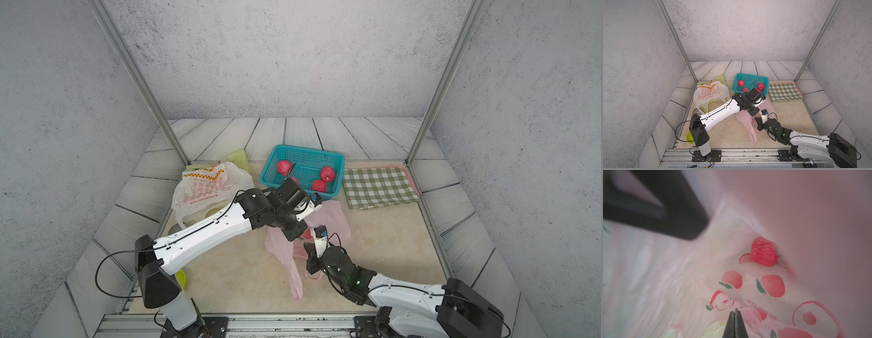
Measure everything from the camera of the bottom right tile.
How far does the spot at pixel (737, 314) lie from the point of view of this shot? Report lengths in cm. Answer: Its depth is about 8.5 centimetres.
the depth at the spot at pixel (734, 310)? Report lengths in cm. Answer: The camera is 19.5 centimetres from the spot at pixel (734, 310).
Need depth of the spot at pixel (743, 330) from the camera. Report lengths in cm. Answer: Approximately 6.8 centimetres.
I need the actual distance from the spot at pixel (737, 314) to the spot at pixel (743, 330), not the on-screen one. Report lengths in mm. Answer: ~17 millimetres
